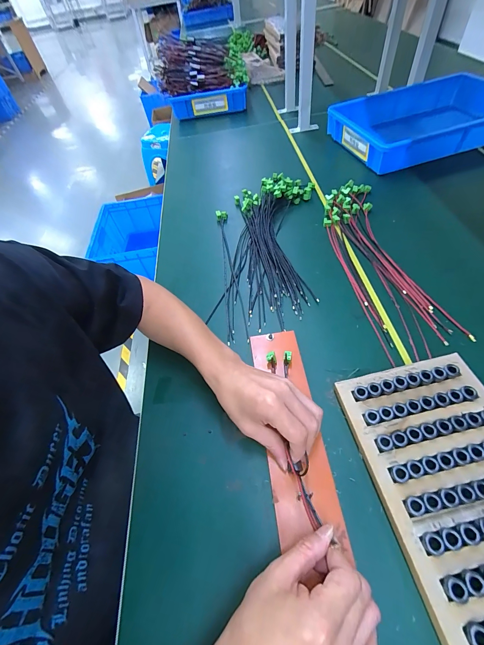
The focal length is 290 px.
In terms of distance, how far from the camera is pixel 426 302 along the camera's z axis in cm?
46.4

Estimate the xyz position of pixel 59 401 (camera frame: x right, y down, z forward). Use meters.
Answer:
(-0.182, 0.079, 0.285)

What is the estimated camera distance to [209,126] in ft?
3.170

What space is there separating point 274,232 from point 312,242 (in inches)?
3.22

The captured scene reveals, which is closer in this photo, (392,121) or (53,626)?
(53,626)

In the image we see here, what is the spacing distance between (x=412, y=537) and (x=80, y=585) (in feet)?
1.103

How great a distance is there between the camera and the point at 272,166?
2.354ft

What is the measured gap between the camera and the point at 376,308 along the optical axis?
1.562ft

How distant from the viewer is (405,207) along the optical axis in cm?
63.5

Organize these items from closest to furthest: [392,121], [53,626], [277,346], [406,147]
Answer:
[53,626]
[277,346]
[406,147]
[392,121]

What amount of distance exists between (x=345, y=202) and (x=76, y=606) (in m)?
0.751

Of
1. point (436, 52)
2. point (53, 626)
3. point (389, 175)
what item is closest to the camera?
point (53, 626)

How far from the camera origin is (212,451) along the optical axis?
1.226 ft

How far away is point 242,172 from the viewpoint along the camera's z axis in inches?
30.65

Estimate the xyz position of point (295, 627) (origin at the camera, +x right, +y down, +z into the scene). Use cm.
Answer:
(4.0, 22.9, 21.4)

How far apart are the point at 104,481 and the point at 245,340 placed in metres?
0.271

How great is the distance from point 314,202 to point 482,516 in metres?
0.601

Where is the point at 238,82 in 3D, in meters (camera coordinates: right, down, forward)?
(-0.011, -0.762, 0.906)

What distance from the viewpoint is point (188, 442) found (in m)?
0.384

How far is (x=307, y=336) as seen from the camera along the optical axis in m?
0.464

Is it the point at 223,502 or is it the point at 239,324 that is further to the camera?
the point at 239,324

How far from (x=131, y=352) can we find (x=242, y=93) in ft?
3.484
